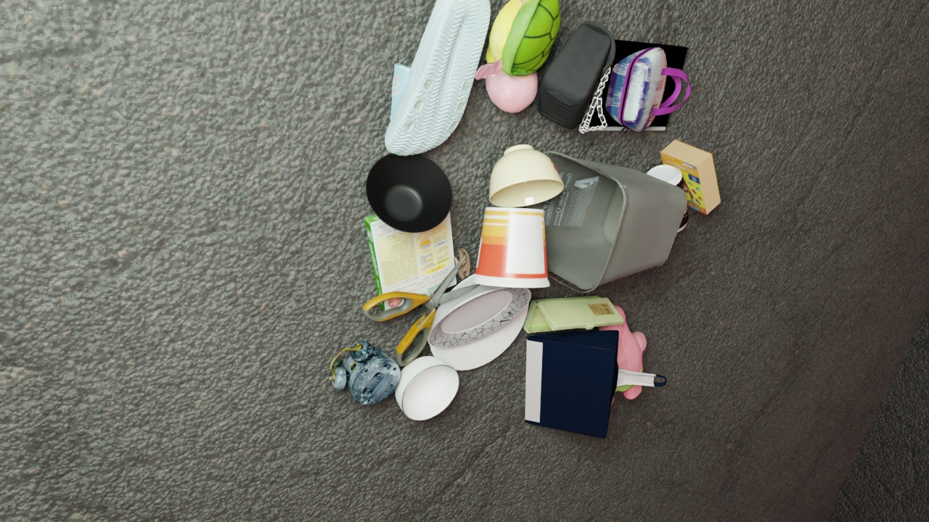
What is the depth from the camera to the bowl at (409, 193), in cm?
95.3
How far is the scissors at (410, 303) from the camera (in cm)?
106.6
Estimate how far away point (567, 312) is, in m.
1.26
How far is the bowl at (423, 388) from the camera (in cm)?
114.9
